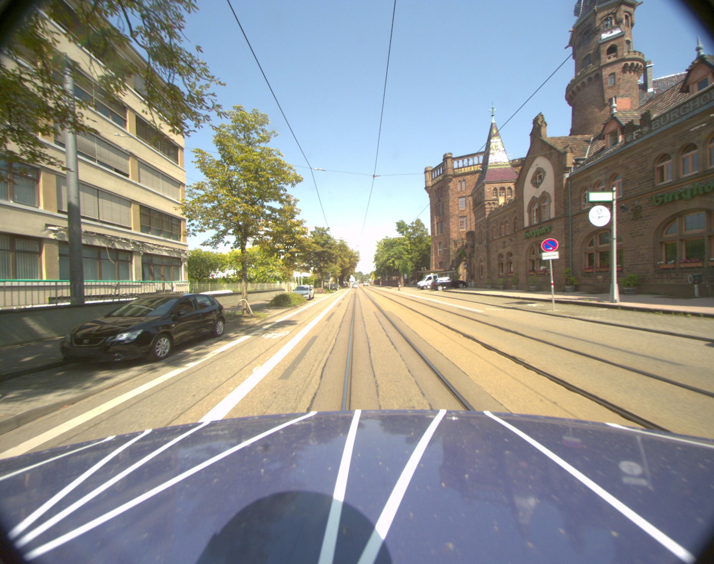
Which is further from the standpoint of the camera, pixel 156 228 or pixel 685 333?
pixel 156 228

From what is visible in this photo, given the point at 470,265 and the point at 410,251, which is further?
the point at 410,251

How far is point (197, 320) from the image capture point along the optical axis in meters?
6.93

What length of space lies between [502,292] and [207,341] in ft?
77.0

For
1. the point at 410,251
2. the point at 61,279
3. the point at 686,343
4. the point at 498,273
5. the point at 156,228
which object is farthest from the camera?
the point at 410,251

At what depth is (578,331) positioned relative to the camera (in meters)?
7.92

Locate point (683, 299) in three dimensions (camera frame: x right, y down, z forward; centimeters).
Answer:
(1460, 67, 1127)

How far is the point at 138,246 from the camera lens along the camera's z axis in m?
20.9

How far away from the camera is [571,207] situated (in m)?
17.1

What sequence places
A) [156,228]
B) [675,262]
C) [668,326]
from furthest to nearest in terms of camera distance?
[156,228] → [675,262] → [668,326]

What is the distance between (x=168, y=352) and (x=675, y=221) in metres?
20.5

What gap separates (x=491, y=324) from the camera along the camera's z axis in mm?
9232

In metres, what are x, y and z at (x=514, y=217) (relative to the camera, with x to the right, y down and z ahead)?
(14.47, -6.26, 23.30)

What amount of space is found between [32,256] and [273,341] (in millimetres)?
18281

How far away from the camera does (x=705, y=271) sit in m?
10.7

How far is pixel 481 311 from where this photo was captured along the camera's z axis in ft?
44.3

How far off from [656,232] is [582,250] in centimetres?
413

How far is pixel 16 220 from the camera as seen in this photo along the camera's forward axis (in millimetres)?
13443

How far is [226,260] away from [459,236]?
39.6 meters

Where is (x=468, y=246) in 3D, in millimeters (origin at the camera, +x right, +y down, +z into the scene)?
(14958, -5156, 33960)

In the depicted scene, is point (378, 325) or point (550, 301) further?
point (550, 301)

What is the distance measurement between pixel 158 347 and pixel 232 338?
2.94 metres

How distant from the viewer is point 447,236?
4492 centimetres
